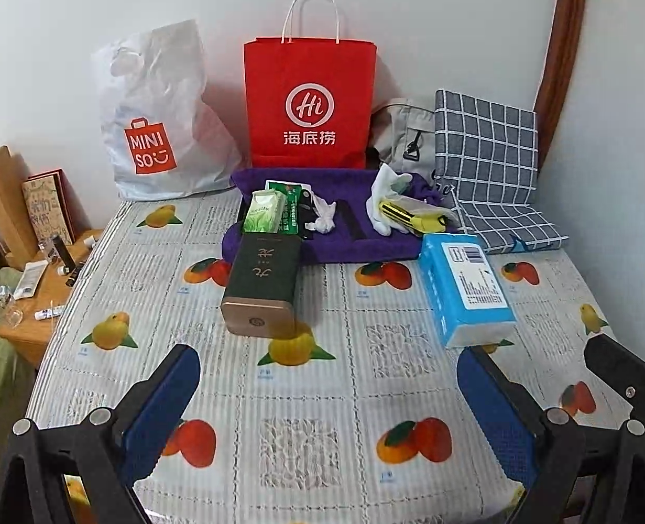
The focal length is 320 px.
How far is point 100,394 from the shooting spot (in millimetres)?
293

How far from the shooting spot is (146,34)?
321 mm

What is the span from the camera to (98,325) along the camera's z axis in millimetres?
360

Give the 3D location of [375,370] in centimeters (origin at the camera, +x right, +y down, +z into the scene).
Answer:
(6.0, 12.4, 35.1)

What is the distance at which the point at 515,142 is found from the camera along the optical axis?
1.819 feet

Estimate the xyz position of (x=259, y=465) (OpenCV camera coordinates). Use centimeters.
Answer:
(-6.3, 20.0, 26.7)

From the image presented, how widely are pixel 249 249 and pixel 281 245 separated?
0.040m

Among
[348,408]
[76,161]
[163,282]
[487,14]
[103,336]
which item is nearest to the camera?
[348,408]

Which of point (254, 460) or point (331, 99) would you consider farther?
point (331, 99)

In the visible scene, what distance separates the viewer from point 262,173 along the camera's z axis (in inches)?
22.84

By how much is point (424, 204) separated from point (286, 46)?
348mm

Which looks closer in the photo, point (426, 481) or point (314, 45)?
point (426, 481)

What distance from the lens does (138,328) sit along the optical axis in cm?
36.7

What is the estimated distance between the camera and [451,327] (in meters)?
0.348

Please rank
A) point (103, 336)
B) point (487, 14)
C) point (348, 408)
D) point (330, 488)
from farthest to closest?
point (487, 14) → point (103, 336) → point (348, 408) → point (330, 488)

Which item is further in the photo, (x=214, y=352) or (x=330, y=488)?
(x=214, y=352)

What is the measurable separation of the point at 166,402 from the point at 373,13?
0.703 meters

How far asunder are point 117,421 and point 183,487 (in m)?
0.263

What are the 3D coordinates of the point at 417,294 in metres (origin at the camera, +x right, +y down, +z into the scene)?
(0.134, 0.046, 0.439)

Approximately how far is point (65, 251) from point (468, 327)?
2.818ft

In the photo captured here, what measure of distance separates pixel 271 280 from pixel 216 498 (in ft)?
0.805

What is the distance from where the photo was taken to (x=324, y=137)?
1.874 feet

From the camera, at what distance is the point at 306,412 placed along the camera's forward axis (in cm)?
31.3
